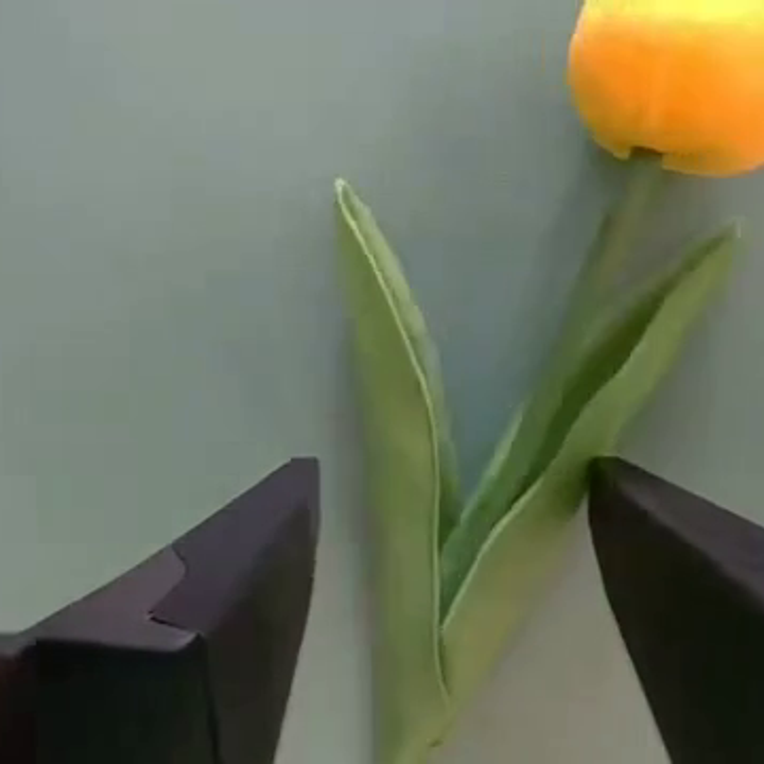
Query: From the wrist camera, does the yellow tulip show up left or right of the gripper?
(a) right (b) left
Result: a
